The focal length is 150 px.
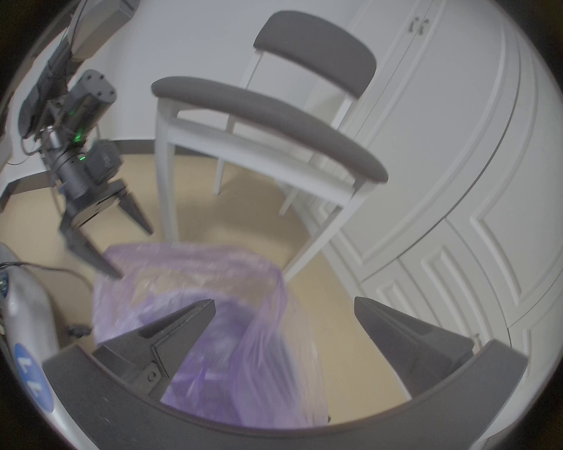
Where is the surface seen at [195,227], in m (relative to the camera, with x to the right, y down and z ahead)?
(-0.314, 0.006, 0.514)

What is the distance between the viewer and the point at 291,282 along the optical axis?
0.519 m

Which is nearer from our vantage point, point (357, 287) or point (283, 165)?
point (283, 165)

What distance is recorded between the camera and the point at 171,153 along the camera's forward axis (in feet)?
0.658

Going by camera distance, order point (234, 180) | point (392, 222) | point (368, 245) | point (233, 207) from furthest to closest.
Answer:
point (234, 180) → point (233, 207) → point (368, 245) → point (392, 222)

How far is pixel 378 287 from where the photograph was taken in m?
0.450

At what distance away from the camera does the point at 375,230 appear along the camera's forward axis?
45.9cm

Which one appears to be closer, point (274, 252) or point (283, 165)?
point (283, 165)

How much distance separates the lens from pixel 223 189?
73.3 cm

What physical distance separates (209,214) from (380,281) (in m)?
0.686

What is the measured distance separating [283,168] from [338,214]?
0.131m

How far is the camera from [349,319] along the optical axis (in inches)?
18.95

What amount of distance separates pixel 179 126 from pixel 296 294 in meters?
0.529

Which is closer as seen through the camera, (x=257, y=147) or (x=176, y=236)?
(x=257, y=147)

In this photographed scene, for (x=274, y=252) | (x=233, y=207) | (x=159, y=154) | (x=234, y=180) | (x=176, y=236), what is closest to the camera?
(x=159, y=154)

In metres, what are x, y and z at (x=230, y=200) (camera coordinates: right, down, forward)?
(-0.238, -0.119, 0.697)

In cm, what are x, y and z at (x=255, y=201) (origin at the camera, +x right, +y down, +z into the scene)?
(-13.1, -12.6, 76.8)

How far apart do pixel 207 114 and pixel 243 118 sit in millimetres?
847

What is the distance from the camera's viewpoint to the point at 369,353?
39.7 cm

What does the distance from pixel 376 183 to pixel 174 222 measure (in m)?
0.408

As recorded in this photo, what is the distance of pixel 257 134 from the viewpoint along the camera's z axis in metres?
0.908

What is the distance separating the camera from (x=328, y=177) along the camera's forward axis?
0.225 m

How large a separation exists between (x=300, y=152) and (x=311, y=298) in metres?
0.676
